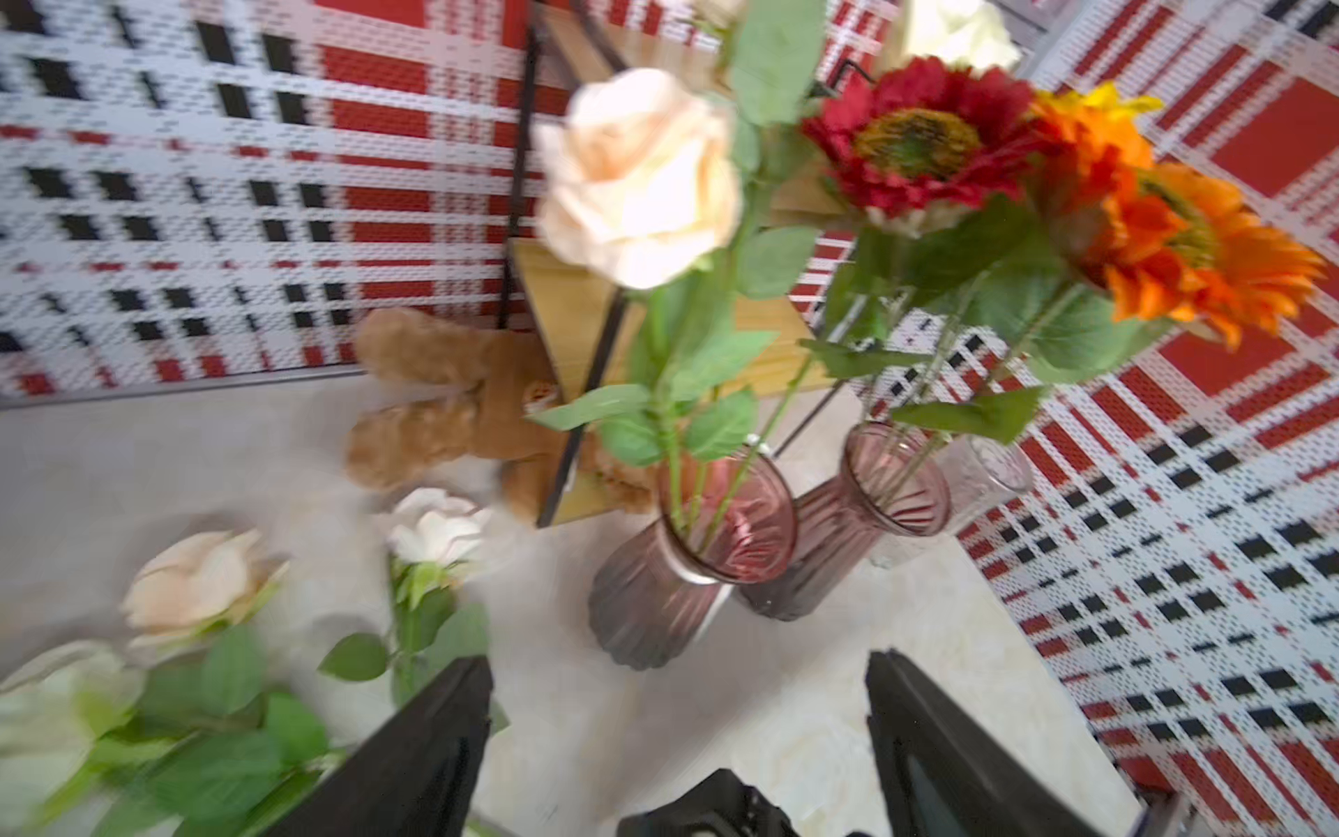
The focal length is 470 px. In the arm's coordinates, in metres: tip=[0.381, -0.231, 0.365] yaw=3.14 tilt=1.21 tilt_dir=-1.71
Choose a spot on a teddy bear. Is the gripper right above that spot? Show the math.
Teddy bear: at (411, 347)
Going straight down, the gripper lands at: (509, 804)
Offset right in the image ≈ -0.152 m
Offset up in the image ≈ 0.273 m
Image right, in the arm's axes = (cos(yaw), sin(yaw)) = (cos(3.14), sin(3.14)) = (-1.000, 0.002)
Image up, in the arm's axes = (-sin(yaw), cos(yaw)) = (-0.002, -1.000)
Move = offset right × image right + offset up × image up = -0.152 × (-1.000, 0.002) + 0.273 × (-0.002, -1.000) = (0.151, -0.273) m
New position = tip + move = (0.381, -0.231) + (0.151, -0.273) = (0.532, -0.504) m
Distance to move = √(0.151² + (-0.273)²) = 0.312 m
Lined up (within 0.02 m)? 0.312 ≥ 0.02, so no
